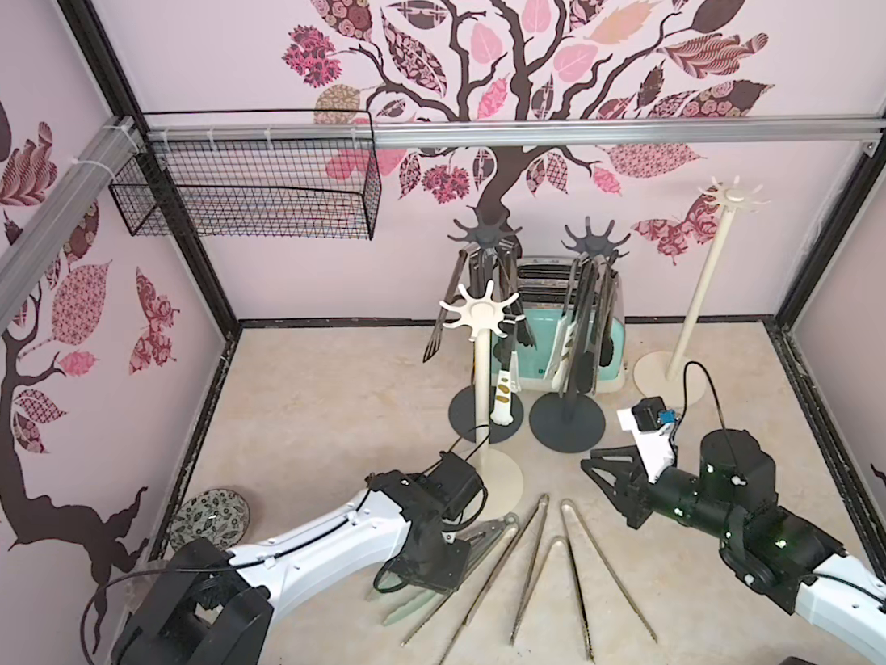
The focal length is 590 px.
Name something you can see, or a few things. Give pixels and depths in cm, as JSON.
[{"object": "steel tongs", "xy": [565, 507], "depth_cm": 96.6}, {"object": "grey utensil rack", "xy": [573, 421], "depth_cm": 107.1}, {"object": "white handled tongs", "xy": [510, 380], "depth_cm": 73.6}, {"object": "steel tongs white tips", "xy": [560, 363], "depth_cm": 86.1}, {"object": "short steel tongs", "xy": [559, 540], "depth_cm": 92.5}, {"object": "slim steel tongs", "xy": [531, 557], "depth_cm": 89.5}]
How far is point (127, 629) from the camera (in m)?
0.452
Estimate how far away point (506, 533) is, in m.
0.932
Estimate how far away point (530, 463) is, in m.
1.018
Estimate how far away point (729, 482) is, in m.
0.583
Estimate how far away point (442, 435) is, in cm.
105.7
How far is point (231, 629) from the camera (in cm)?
42.3
